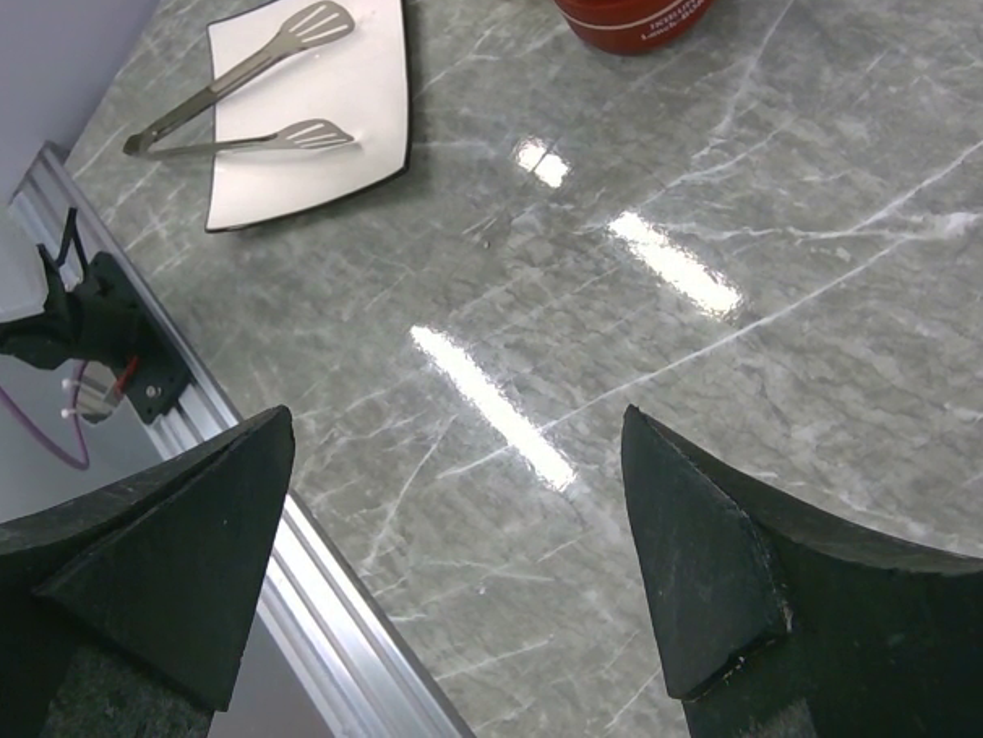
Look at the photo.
distance from fingertips to the aluminium rail ... 41.6 cm
